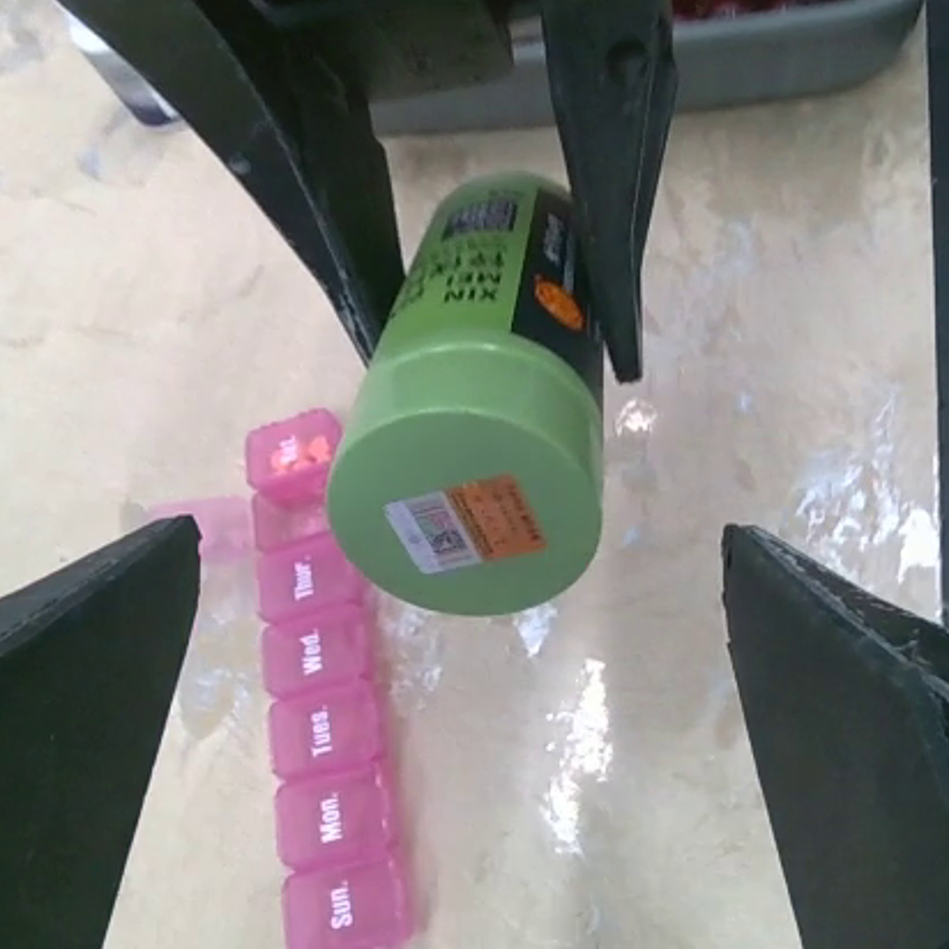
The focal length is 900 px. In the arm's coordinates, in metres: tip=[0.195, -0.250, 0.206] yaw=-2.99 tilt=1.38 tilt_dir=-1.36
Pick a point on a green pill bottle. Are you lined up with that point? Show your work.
Green pill bottle: at (464, 482)
Where the gripper would land if lowered straight down: (488, 584)
Error right in the image ~ 0.002 m
Error up in the image ~ 0.012 m
Image right, in the arm's axes = (cos(yaw), sin(yaw)) = (cos(-2.99), sin(-2.99)) = (-0.989, -0.151)
Image up, in the arm's axes = (-sin(yaw), cos(yaw)) = (0.151, -0.989)
Move = error right * image right + error up * image up = 0.002 * (-0.989, -0.151) + 0.012 * (0.151, -0.989) = (0.000, -0.012) m
New position = tip + move = (0.195, -0.250) + (0.000, -0.012) = (0.195, -0.262) m
Length of the move = sqrt(0.000**2 + (-0.012)**2) = 0.012 m
Lined up (within 0.02 m)? 0.012 < 0.02, so yes
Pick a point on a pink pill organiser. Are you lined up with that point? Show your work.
Pink pill organiser: at (346, 901)
Where the gripper would land if lowered straight down: (488, 584)
Error right in the image ~ -0.092 m
Error up in the image ~ -0.047 m
Image right, in the arm's axes = (cos(yaw), sin(yaw)) = (cos(-2.99), sin(-2.99)) = (-0.989, -0.151)
Image up, in the arm's axes = (-sin(yaw), cos(yaw)) = (0.151, -0.989)
Move = error right * image right + error up * image up = -0.092 * (-0.989, -0.151) + (-0.047) * (0.151, -0.989) = (0.084, 0.060) m
New position = tip + move = (0.195, -0.250) + (0.084, 0.060) = (0.279, -0.190) m
Length of the move = sqrt(0.084**2 + 0.060**2) = 0.103 m
Lined up (within 0.02 m)? 0.103 >= 0.02, so no
